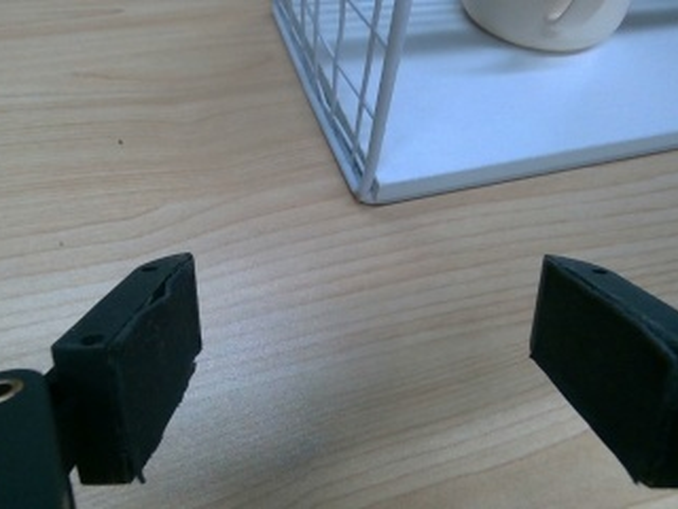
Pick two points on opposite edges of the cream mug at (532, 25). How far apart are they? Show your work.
Real size ≈ 6.7 cm
Edge pixels: (482, 25), (617, 25)
Apparent size = 617 − 482 = 135 px
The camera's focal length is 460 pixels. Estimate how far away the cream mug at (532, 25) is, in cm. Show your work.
Depth = focal length × real size / apparent size = 460 × 6.7 / 135 = 22.8 cm
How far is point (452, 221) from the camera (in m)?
0.18
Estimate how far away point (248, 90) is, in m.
0.22
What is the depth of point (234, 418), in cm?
13.6
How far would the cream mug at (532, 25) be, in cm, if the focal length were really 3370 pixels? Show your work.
Depth = focal length × real size / apparent size = 3370 × 6.7 / 135 = 167.3 cm
